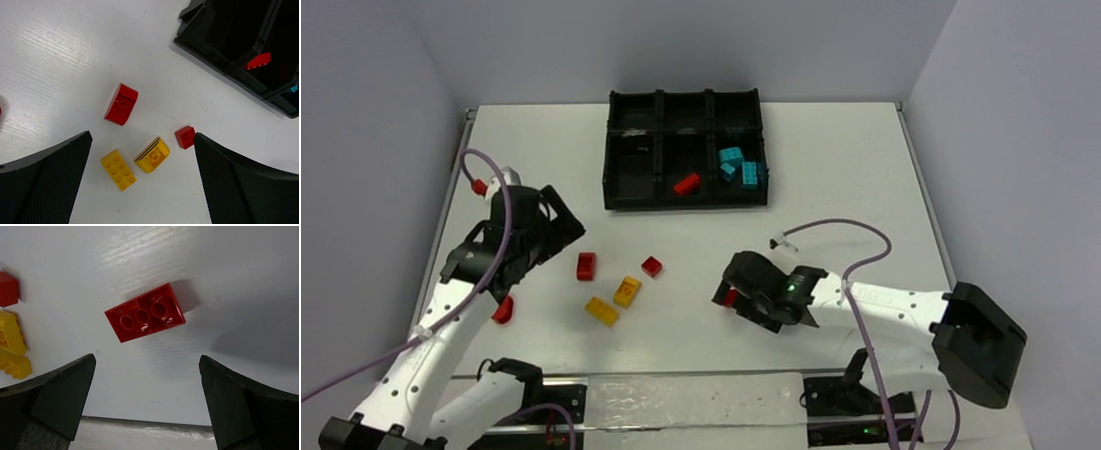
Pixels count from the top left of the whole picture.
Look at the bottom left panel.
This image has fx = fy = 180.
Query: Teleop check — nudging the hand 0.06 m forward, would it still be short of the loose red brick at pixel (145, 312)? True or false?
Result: False.
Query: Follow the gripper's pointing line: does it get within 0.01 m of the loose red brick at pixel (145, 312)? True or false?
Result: False.
